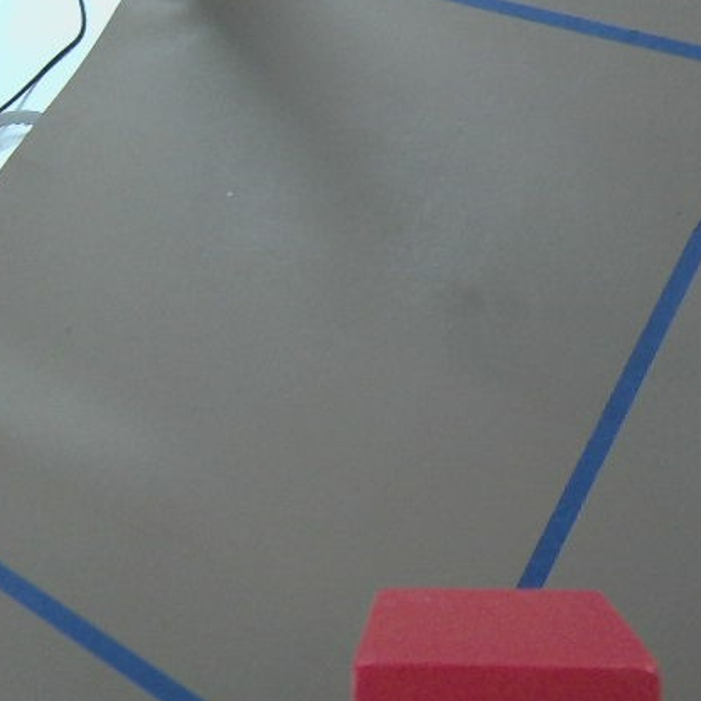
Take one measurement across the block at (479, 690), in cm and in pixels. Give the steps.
Actual size ≈ 3.8 cm
Opposite edges: (354, 690), (659, 690)
Size in the image = 659 − 354 = 305 px
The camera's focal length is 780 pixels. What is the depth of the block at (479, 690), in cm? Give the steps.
Distance = focal length × actual size / size in the image = 780 × 3.8 / 305 = 9.7 cm
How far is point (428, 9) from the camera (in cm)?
45.9
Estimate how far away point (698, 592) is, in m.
0.319
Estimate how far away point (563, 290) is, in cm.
37.7
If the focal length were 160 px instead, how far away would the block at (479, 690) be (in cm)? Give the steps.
Distance = focal length × actual size / size in the image = 160 × 3.8 / 305 = 2.0 cm
